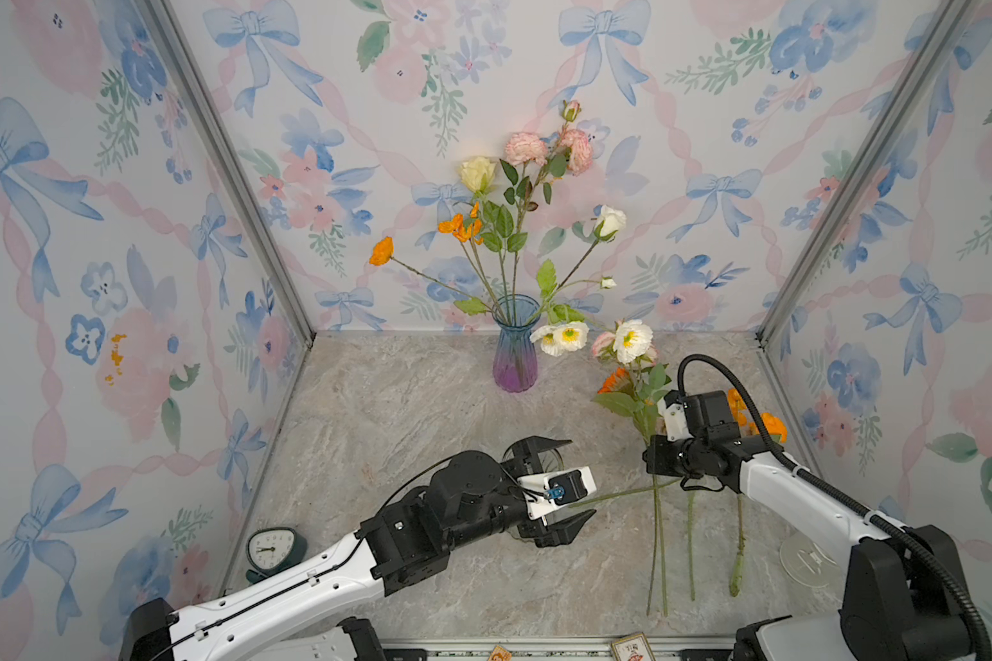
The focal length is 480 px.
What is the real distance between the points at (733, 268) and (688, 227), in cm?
16.8
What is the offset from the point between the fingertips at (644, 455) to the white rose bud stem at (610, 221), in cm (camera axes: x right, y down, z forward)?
-8.0, -42.0, -7.3
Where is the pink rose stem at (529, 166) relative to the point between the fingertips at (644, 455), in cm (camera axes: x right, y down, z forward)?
-21.7, -54.6, -0.4
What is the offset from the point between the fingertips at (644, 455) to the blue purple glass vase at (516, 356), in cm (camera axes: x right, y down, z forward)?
-24.0, -19.7, 13.7
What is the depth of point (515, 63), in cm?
81.0
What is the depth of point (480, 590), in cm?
84.7
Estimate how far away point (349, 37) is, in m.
0.77
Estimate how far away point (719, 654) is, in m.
0.77
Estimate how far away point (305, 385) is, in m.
1.14
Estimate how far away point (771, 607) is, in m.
0.83
